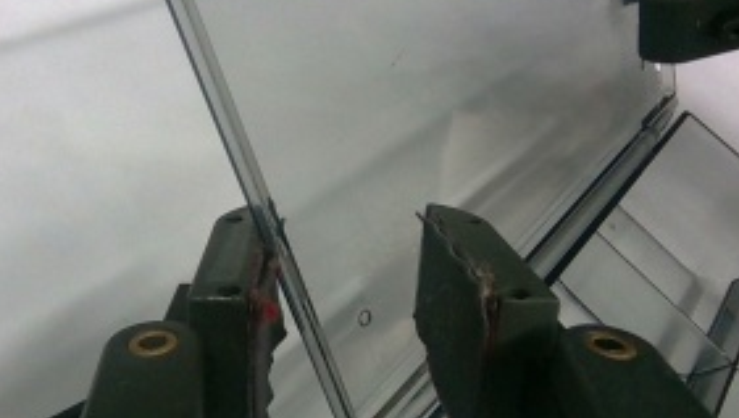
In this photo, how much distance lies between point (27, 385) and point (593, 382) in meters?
0.114

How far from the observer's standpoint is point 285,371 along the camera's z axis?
145 mm

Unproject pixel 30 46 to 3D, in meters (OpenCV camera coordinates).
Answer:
(-0.106, -0.051, 0.168)

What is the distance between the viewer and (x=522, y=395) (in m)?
0.077

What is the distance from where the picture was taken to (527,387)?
7.6 centimetres

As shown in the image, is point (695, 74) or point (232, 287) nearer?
point (232, 287)

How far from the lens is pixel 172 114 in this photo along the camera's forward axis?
0.176 m

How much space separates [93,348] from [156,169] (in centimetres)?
5.7

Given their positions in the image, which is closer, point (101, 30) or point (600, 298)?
point (101, 30)

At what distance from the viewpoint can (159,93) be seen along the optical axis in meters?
0.179

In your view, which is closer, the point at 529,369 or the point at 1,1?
the point at 529,369

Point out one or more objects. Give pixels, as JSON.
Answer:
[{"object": "lid", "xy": [422, 88]}]

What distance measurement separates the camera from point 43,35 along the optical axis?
6.79 inches

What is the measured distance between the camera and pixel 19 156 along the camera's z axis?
14.6cm

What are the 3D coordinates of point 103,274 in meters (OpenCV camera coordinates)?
(-0.068, 0.017, 0.138)

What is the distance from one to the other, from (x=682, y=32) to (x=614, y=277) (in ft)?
0.277

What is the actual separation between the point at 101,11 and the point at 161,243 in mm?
93

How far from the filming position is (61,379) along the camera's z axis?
0.120m
